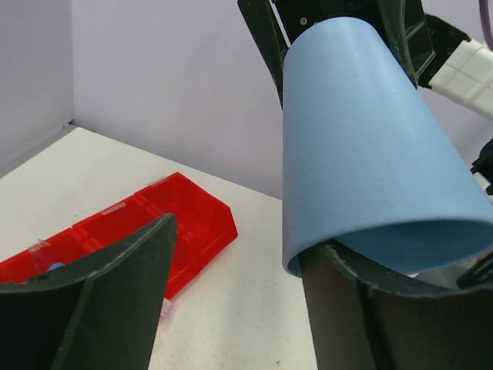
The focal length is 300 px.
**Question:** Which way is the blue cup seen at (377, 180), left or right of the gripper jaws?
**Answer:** right

